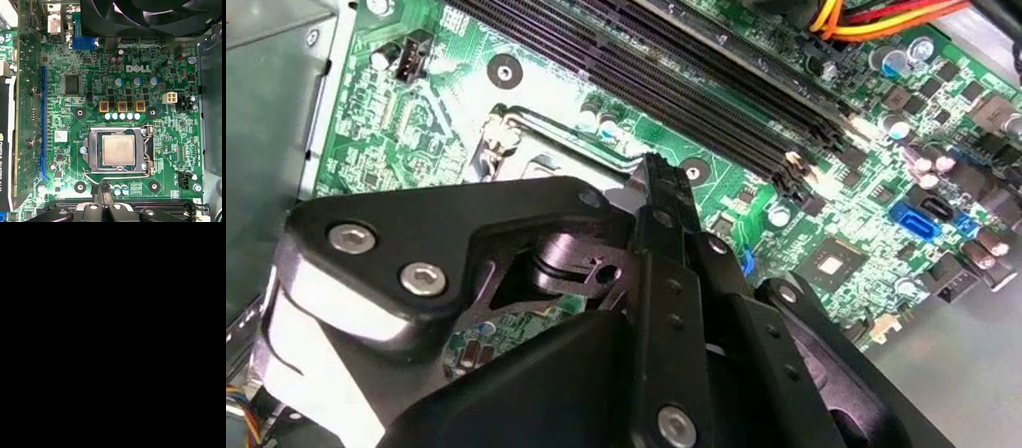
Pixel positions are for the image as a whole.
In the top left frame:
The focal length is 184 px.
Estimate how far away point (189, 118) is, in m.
0.190
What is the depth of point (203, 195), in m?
0.194
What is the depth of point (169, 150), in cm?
18.7
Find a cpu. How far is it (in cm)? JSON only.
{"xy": [119, 151], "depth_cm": 18.1}
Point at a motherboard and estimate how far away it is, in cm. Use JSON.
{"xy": [90, 60], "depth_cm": 19.1}
